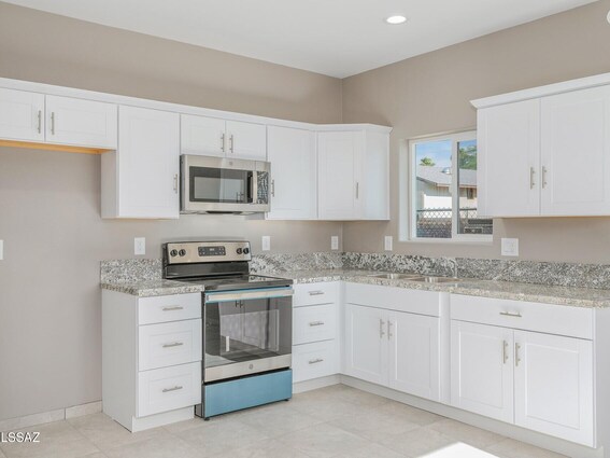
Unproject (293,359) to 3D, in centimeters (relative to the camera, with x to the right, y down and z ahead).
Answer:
(-9, 94, 396)

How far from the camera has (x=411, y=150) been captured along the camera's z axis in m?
4.55

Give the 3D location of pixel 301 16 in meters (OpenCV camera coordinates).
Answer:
(-0.02, -1.37, 3.57)

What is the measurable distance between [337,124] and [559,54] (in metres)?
1.76

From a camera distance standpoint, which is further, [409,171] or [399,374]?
[409,171]

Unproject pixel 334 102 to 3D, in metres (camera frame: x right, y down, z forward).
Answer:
(0.26, -1.14, 5.00)

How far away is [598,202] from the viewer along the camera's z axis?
303 cm

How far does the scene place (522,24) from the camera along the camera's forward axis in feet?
12.1

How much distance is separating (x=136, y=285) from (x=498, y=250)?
243cm

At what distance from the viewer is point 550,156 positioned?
10.6ft

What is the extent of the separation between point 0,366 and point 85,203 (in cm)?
111

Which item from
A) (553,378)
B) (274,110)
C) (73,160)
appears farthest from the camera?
(274,110)

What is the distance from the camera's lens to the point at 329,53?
4.32 m

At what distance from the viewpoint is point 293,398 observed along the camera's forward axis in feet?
12.9

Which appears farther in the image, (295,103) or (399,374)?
(295,103)

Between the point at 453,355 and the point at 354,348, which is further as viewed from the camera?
the point at 354,348

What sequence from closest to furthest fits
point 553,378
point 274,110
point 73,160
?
point 553,378
point 73,160
point 274,110

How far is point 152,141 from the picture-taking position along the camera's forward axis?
3.51 meters

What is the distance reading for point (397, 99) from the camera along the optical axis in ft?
14.9

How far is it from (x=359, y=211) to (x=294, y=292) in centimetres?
92

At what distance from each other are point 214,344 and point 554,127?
242 centimetres

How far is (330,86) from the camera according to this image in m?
4.98

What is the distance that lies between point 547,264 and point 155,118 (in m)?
2.67
